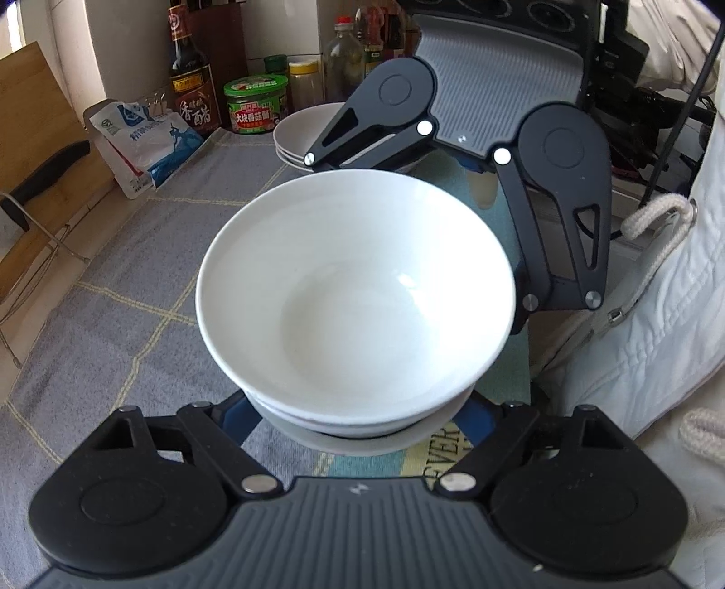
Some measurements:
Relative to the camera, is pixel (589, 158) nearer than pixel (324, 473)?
yes

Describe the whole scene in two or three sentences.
A black two-fingered gripper is holding stacked white bowls above a counter covered with a grey-blue cloth that has yellowish lines. Toward the back are more white dishes, a green tub, a dark bottle, several other containers and a white and blue bag, with a wooden board and a black-handled knife at the left. White fabric with a thick cord hangs along the right side.

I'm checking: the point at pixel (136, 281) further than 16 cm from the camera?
yes

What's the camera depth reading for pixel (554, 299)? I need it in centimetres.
Pixel (554, 299) lies at roughly 12.9 cm from the camera.

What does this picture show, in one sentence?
It shows a black gripper holding white bowls over a cloth-covered kitchen counter with bottles and food containers at the back.

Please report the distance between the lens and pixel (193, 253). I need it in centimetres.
From the lens, pixel (193, 253) is about 28.9 cm away.

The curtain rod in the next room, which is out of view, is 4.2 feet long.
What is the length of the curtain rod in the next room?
4.2 feet

